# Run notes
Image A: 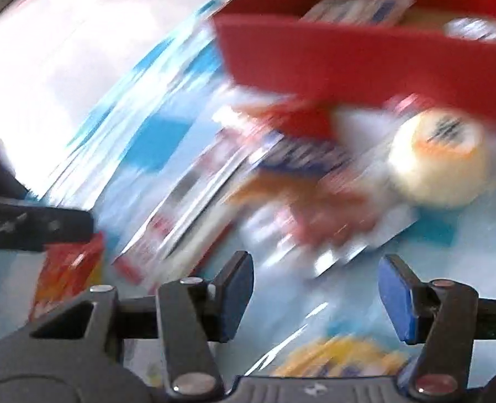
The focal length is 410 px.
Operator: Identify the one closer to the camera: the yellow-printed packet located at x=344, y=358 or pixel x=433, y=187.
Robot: The yellow-printed packet located at x=344, y=358
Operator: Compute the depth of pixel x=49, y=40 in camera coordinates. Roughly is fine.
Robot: ~135 cm
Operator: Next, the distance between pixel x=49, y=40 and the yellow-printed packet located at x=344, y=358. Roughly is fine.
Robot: ~157 cm
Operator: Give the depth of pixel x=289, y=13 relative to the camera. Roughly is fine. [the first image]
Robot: ~37 cm
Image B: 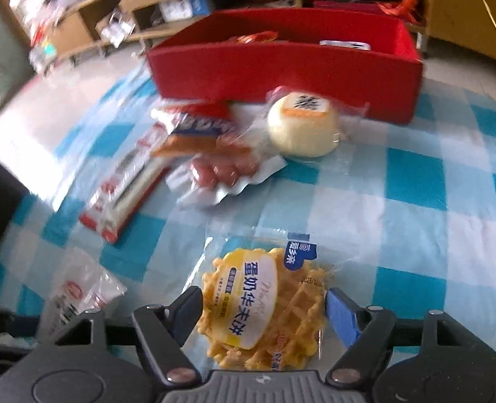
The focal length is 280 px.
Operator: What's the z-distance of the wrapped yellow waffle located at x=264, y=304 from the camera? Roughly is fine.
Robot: ~15 cm
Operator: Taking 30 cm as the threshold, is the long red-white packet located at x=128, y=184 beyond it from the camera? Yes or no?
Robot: No
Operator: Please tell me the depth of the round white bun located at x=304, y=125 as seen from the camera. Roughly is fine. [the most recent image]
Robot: ~21 cm
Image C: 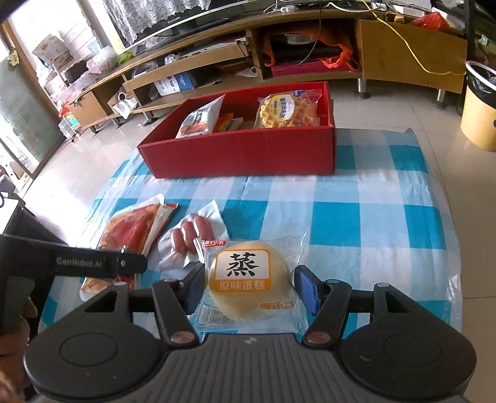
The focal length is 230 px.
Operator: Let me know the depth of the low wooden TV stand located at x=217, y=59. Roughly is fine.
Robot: ~73 cm
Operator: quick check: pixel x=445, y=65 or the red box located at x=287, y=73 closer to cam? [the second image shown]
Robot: The red box located at x=287, y=73
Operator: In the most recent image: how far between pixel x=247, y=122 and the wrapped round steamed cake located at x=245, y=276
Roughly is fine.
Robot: ~36 cm
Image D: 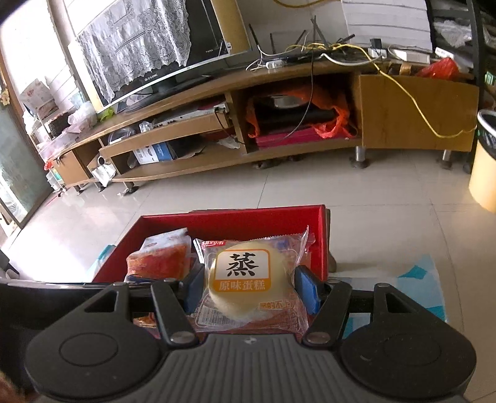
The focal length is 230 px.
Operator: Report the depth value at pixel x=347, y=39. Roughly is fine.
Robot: ~62 cm
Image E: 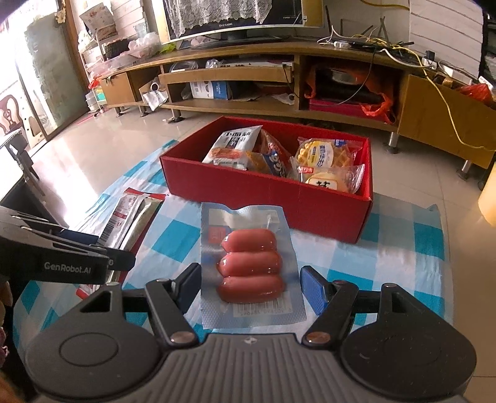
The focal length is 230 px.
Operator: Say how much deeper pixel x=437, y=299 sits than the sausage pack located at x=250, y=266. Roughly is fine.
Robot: ~6 cm
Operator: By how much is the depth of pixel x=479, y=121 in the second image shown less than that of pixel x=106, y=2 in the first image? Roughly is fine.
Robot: 112 cm
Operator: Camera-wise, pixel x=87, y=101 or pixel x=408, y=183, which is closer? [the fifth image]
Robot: Pixel x=408, y=183
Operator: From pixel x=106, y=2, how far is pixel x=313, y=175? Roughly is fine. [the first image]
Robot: ~143 cm
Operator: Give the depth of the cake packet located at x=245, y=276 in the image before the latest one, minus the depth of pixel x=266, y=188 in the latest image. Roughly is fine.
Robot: -13 cm
